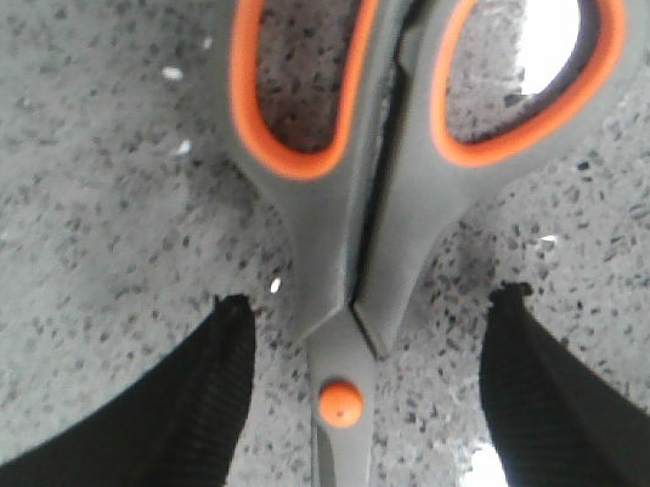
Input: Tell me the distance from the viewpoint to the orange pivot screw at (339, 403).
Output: Roughly 13.9 centimetres.
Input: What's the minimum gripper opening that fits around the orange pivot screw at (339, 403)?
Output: About 1.0 centimetres.
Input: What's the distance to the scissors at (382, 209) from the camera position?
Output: 12.6 centimetres, roughly.
